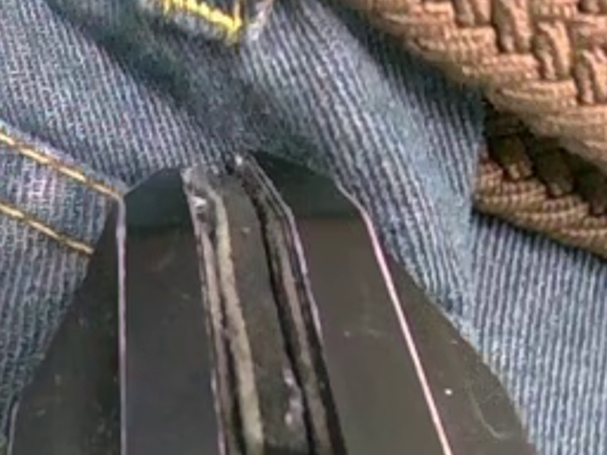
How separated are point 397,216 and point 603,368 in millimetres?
31

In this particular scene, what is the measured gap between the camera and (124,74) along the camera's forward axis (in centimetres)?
9.8

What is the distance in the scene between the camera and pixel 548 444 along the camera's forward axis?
0.337 feet

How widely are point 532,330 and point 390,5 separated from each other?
0.039 meters

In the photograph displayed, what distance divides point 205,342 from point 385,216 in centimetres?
3.2

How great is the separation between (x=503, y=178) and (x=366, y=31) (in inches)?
0.87

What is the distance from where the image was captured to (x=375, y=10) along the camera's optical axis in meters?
0.091

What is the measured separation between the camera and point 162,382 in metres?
0.062

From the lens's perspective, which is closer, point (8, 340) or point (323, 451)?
point (323, 451)

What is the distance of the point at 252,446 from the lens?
0.205 feet

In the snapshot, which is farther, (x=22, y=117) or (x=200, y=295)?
(x=22, y=117)

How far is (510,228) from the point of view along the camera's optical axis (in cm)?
10.7

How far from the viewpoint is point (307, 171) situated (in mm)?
87

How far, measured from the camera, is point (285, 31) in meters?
0.092

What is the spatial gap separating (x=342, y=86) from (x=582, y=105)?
0.023m

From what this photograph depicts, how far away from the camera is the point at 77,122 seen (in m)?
0.096

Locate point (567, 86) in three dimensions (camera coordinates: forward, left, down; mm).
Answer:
(94, -25, -14)

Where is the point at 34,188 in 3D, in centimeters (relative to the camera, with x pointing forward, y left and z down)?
(9.4, 2.8, -0.4)

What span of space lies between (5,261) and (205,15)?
1.26 inches

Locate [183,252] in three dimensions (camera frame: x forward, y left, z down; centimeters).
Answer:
(7.1, 0.9, 0.2)
